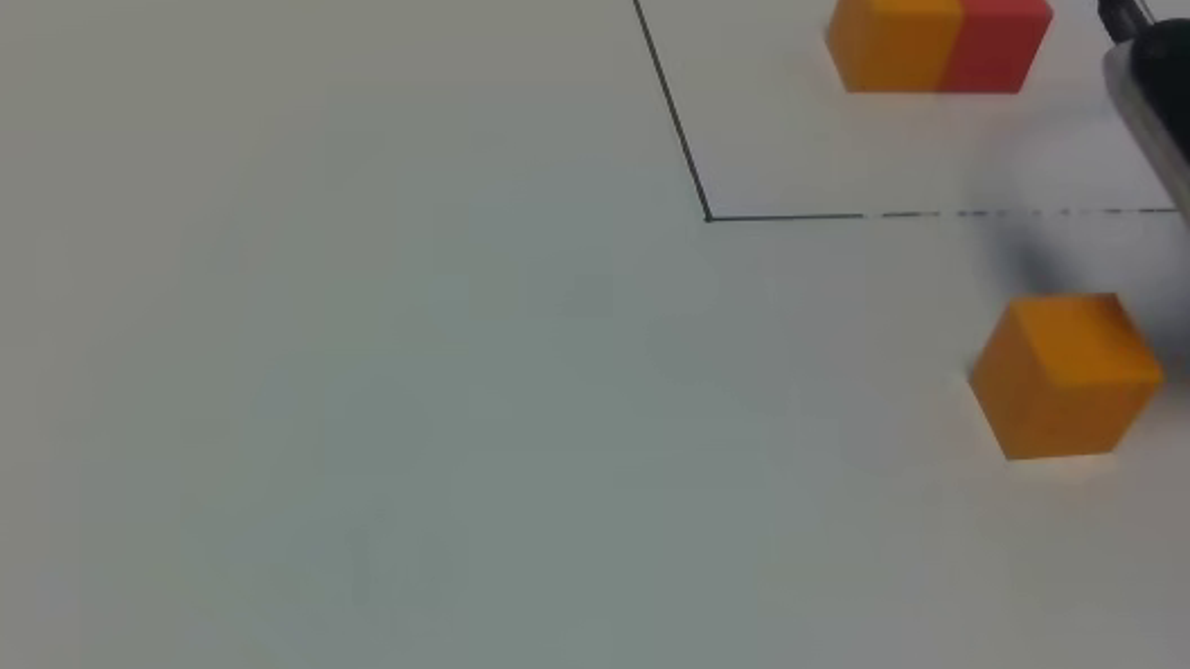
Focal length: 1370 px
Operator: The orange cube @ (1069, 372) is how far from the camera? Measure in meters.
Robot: In this image, the depth of the orange cube @ (1069, 372) is roughly 0.370 m.
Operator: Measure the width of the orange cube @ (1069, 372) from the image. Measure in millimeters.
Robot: The real width of the orange cube @ (1069, 372) is roughly 51 mm.
